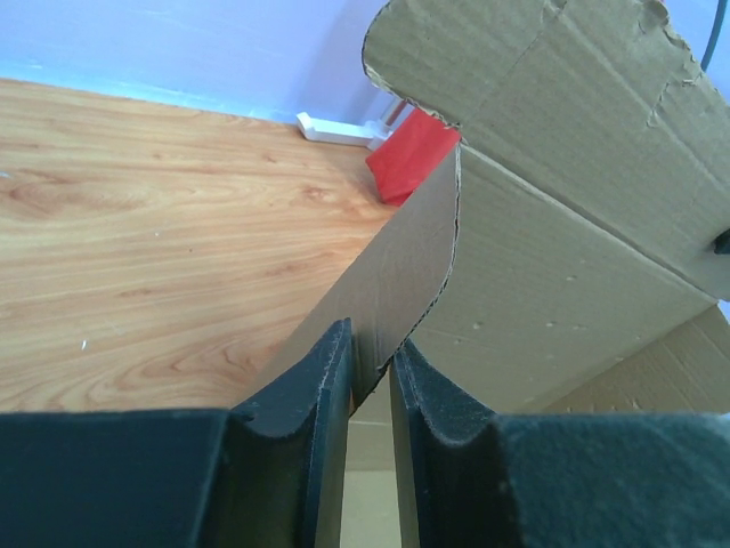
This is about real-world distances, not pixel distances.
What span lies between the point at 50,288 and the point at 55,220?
6.7 cm

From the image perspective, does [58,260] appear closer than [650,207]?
No

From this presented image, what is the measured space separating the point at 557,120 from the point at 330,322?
103 mm

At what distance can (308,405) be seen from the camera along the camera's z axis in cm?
8.1

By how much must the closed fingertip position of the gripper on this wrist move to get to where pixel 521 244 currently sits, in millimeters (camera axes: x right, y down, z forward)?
(60, -32, 27)

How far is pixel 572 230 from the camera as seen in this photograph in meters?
0.18

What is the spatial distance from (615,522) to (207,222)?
43.8 cm

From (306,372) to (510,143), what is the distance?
0.09 metres

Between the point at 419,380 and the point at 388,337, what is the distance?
1.36 inches

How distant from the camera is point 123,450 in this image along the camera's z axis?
0.106ft

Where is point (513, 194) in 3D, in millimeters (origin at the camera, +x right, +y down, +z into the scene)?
(49, -29, 154)

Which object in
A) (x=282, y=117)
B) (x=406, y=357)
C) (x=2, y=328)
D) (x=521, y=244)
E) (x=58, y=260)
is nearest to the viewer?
(x=406, y=357)

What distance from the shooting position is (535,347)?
24.6 centimetres

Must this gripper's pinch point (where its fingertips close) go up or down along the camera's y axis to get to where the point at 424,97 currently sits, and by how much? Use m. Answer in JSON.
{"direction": "up", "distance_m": 0.066}

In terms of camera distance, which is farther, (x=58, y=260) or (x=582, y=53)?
(x=58, y=260)

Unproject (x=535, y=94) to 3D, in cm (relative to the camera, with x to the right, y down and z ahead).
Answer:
(4.7, -5.3, 12.7)

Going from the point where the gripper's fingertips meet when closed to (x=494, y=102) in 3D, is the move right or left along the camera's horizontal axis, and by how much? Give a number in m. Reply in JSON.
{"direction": "right", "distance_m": 0.035}

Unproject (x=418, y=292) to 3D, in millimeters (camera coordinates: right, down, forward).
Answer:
(13, 4, 125)

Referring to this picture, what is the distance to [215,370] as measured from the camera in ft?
1.07

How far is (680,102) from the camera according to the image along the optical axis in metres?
0.15

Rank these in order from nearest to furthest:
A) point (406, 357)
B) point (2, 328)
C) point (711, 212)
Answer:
point (406, 357)
point (711, 212)
point (2, 328)

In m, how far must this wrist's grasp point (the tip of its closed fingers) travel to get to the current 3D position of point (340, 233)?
0.40

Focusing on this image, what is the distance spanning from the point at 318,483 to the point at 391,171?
22.71 inches

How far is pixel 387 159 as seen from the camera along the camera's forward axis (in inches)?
24.21

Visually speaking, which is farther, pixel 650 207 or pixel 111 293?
pixel 111 293

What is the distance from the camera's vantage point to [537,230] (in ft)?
0.57

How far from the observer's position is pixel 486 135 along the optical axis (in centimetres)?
13.3
